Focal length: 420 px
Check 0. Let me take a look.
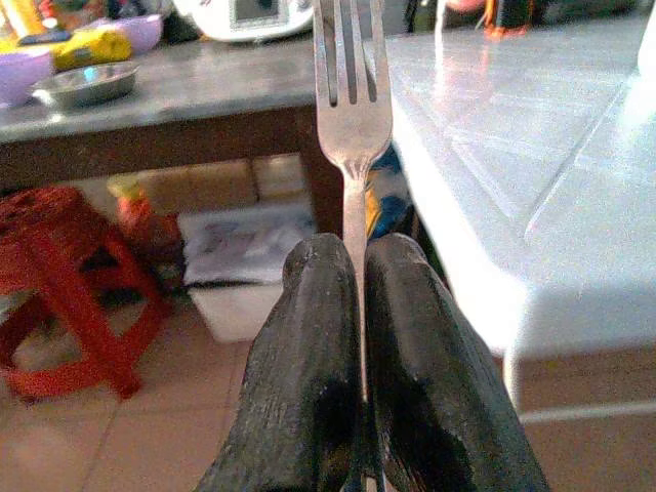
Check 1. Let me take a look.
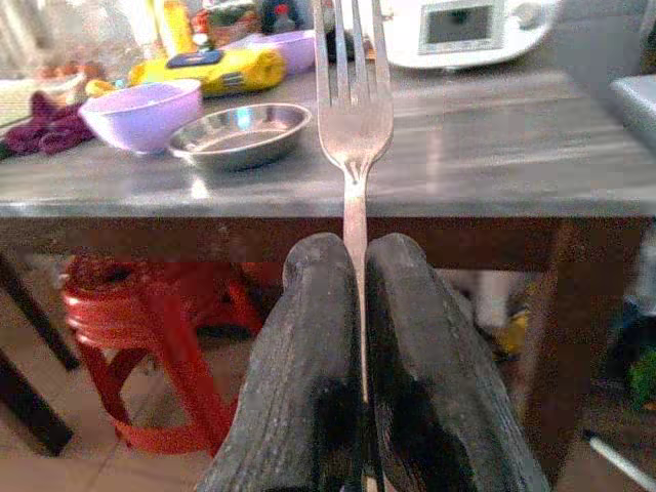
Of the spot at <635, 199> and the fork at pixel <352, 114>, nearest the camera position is the fork at pixel <352, 114>.
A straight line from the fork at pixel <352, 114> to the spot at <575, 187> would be 0.238 meters long.
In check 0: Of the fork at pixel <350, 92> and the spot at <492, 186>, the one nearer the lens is the fork at pixel <350, 92>.
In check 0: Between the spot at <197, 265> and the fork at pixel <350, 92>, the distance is 0.932 meters.
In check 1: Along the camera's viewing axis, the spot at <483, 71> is 0.630 meters out.
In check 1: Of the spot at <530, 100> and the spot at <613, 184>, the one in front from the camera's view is the spot at <613, 184>.
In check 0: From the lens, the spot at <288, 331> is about 0.065 meters away.
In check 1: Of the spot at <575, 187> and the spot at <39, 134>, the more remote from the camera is the spot at <39, 134>.
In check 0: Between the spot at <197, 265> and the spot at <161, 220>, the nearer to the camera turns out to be the spot at <197, 265>.
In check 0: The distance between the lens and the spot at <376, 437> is 0.075 meters.
